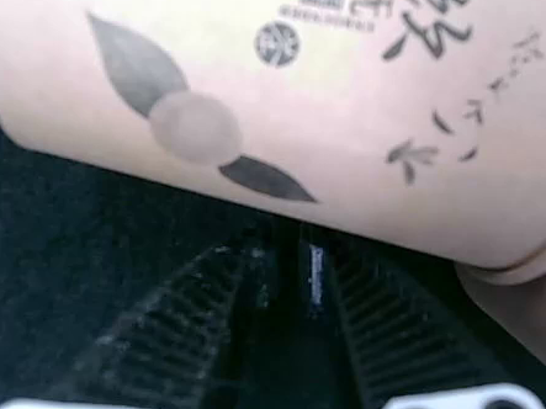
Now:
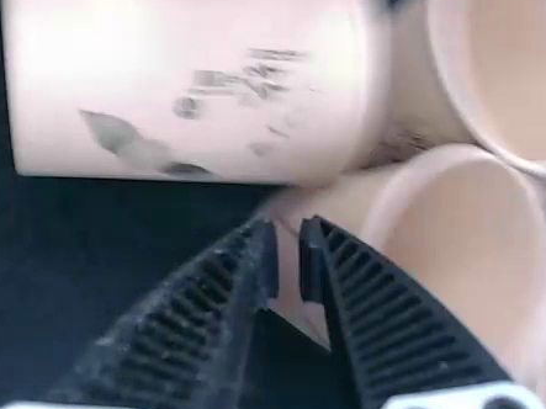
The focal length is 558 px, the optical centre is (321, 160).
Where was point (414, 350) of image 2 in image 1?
on the gripper
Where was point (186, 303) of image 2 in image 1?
on the gripper
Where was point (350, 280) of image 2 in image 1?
on the gripper
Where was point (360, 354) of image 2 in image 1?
on the gripper
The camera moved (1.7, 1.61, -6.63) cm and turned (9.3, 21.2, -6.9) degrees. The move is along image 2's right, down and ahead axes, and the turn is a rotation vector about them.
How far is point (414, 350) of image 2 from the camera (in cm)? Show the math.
Match in image 1: it moves with the camera, so can't triangulate
Estimated depth: about 9.2 cm
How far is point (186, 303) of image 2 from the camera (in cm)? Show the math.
Match in image 1: it moves with the camera, so can't triangulate
Estimated depth: about 10.3 cm
